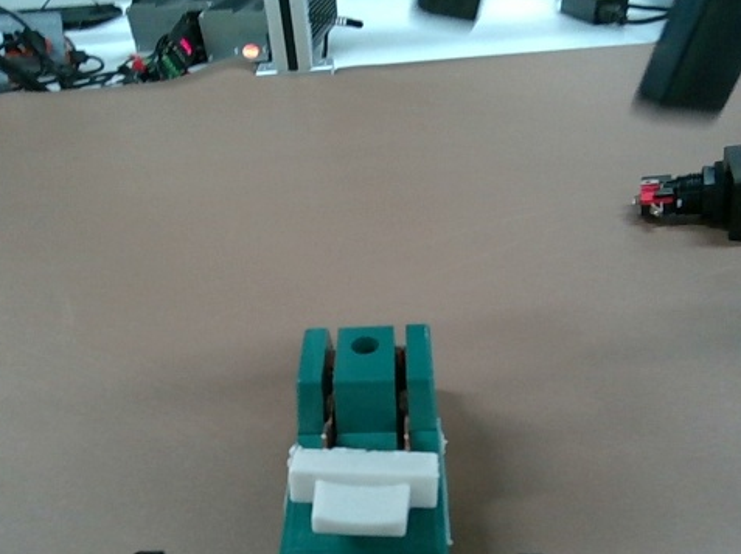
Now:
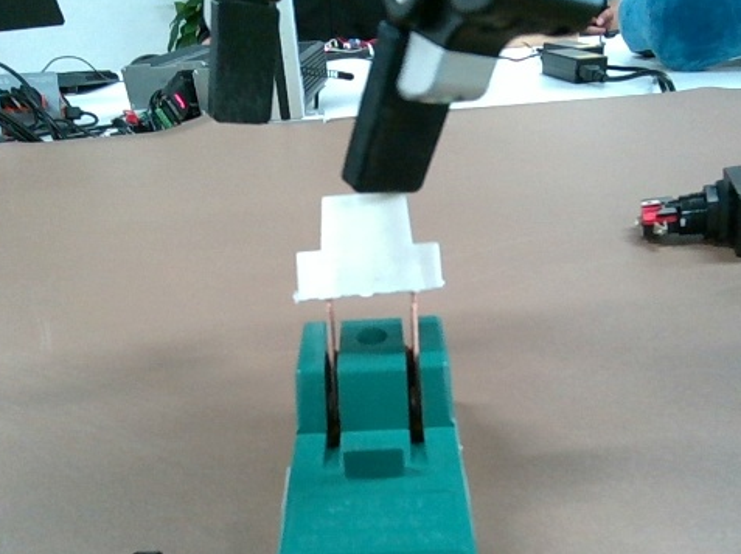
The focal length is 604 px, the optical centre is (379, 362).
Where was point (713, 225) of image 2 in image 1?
[708, 208]
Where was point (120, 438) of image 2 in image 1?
[140, 420]
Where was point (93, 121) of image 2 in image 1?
[99, 67]
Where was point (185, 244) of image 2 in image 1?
[195, 215]
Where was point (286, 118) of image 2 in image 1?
[294, 69]
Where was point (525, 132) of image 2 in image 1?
[536, 88]
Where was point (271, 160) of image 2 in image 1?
[278, 118]
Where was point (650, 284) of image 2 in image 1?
[641, 269]
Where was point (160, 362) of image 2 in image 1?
[174, 343]
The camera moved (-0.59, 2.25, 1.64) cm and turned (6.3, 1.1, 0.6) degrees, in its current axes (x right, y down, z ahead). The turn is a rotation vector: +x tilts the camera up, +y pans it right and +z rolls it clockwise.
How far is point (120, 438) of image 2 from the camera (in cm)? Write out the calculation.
Match in image 1: (140, 420)
Lens distortion: small
Corrected for the turn = (140, 420) rotated by (-6.3, -1.1, -0.6) degrees = (123, 491)
Parallax in y = 491 - 438 = 53 px
Pixels from centre = 491 - 362 = 129 px
Depth = (focal length × move down - pixels from centre × move ahead) / parallax = (604 × 2.25 - 129 × 1.64) / 53 = (1359 - 211.56) / 53 = 1147.44 / 53 = 21.6 cm
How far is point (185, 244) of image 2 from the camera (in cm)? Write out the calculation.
Match in image 1: (195, 215)
Lens distortion: small
Corrected for the turn = (195, 215) rotated by (-6.3, -1.1, -0.6) degrees = (185, 285)
Parallax in y = 285 - 244 = 41 px
Pixels from centre = 285 - 362 = -77 px
Depth = (focal length × move down - pixels from centre × move ahead) / parallax = (604 × 2.25 - (-77) × 1.64) / 41 = (1359 - (-126.28)) / 41 = 1485.28 / 41 = 36.2 cm
